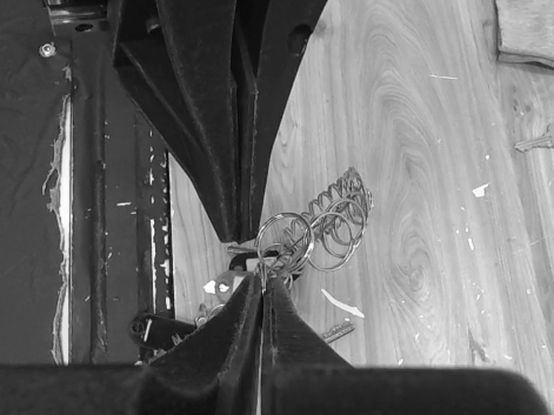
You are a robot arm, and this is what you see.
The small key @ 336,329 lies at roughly 30.0 cm from the camera.
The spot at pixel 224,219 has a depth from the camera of 16.4 cm.
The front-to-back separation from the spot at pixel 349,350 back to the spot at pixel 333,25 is 5.9 cm.
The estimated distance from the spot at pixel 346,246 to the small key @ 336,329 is 5.6 cm.
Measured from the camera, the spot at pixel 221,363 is 7.9 cm away.
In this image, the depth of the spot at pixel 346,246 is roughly 31.1 cm.
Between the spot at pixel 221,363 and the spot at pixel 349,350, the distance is 23.7 cm.
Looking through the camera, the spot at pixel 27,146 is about 30.1 cm away.
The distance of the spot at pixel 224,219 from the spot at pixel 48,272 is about 17.5 cm.
